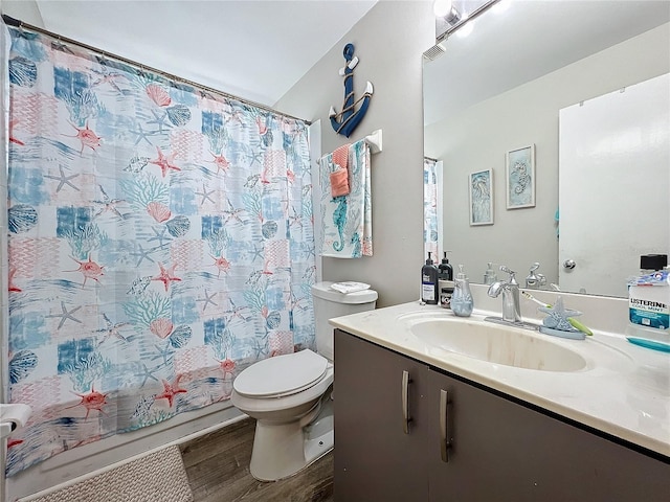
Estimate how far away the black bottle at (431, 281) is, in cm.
116.7
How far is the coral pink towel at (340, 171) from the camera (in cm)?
153.9
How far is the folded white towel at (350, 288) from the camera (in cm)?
141.3
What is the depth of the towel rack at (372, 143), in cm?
142.8
